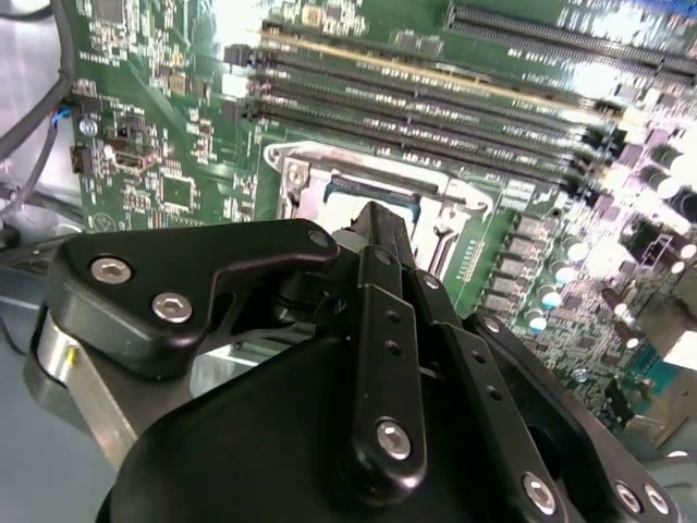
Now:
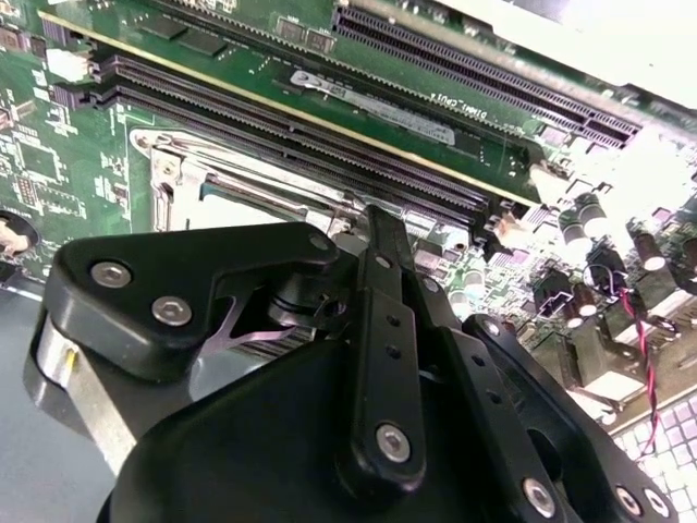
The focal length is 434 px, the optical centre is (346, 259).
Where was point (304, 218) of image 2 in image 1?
[416, 205]
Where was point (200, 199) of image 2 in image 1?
[324, 200]
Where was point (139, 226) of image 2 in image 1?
hidden
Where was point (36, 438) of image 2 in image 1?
hidden
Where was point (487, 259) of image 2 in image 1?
[592, 204]
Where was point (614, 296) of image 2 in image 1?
out of view
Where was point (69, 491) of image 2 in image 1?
hidden
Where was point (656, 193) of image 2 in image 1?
out of view
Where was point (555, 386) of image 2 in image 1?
on the gripper
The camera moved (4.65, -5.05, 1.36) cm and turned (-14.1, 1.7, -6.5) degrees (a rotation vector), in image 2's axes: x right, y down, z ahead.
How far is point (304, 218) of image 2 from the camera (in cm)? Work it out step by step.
Match in image 1: (416, 205)
Lens distortion: small
Without the rotation = (416, 205) rotated by (14.1, -1.7, 6.5) degrees = (419, 100)
Shift in y = 100 - 218 = -118 px
Pixels from centre = 100 - 259 = -159 px
Depth = (focal length * move down - pixels from centre * move ahead) / shift = (434 * (-5.05) - (-159) * 1.36) / (-118) = (-2191.7 - (-216.24)) / (-118) = -1975.46 / (-118) = 16.7 cm
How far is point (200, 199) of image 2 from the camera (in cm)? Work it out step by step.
Match in image 1: (324, 200)
Lens distortion: small
Without the rotation = (324, 200) rotated by (14.1, -1.7, 6.5) degrees = (323, 82)
Shift in x = 323 - 200 = 123 px
Pixels from centre = 323 - 346 = -23 px
Depth = (focal length * move right - pixels from centre * move ahead) / shift = (434 * 4.65 - (-23) * 1.36) / 123 = (2018.1 - (-31.28)) / 123 = 2049.38 / 123 = 16.7 cm
